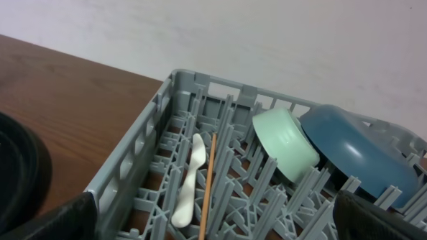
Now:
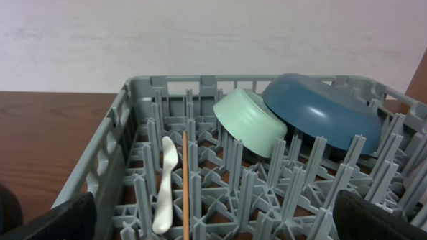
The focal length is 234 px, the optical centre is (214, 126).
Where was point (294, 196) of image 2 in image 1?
[316, 229]
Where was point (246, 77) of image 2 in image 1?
[286, 97]
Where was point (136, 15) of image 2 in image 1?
[195, 11]
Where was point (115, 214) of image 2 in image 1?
[137, 196]
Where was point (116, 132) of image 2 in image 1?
[155, 118]
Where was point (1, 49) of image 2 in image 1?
[65, 12]
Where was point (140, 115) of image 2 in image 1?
[175, 106]
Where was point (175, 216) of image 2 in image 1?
[194, 214]
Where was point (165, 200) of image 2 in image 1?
[188, 196]
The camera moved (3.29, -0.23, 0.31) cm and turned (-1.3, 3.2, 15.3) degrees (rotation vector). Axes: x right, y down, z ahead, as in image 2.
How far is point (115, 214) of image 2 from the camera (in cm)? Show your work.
Match in image 1: (137, 196)
Lens distortion: small
With the camera's turn undone = (137, 196) rotated by (1.3, -3.2, -15.3) degrees = (144, 211)
Disparity in x = 144 - 115 = 29 px
Pixels from centre = 144 - 214 = -70 px
Depth = (focal length * move right - pixels from centre * move ahead) / disparity = (234 * 3.29 - (-70) * 0.31) / 29 = (769.86 - (-21.7)) / 29 = 791.56 / 29 = 27.3 cm
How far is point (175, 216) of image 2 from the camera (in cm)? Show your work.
Match in image 1: (194, 214)
Lens distortion: small
With the camera's turn undone = (194, 214) rotated by (1.3, -3.2, -15.3) degrees = (204, 212)
Disparity in x = 204 - 175 = 29 px
Pixels from centre = 204 - 214 = -10 px
Depth = (focal length * move right - pixels from centre * move ahead) / disparity = (234 * 3.29 - (-10) * 0.31) / 29 = (769.86 - (-3.1)) / 29 = 772.96 / 29 = 26.7 cm
